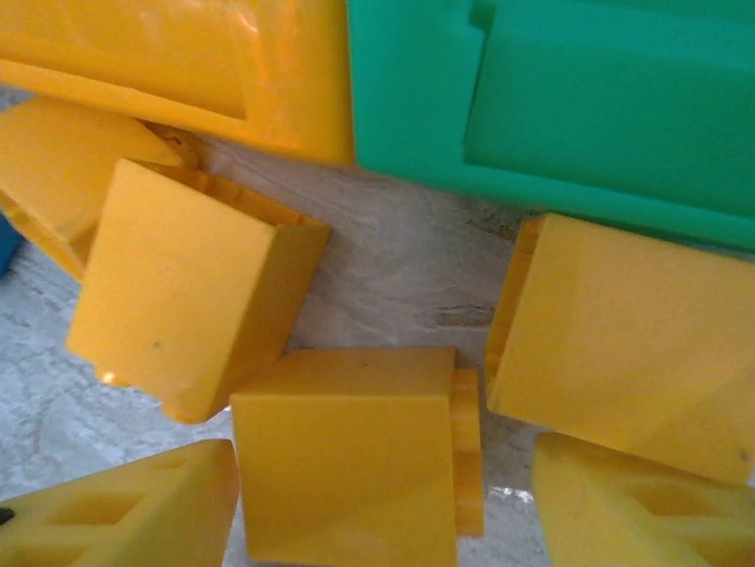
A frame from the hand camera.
**Question:** Of two statements, 'the green bin @ [566, 106] is left of the centre' and 'the green bin @ [566, 106] is right of the centre', which is false, the second or the first?
**Answer:** the first

**Question:** If this picture were projected onto a screen, which side would the green bin @ [566, 106] be on for the audience in front: right or left?
**Answer:** right

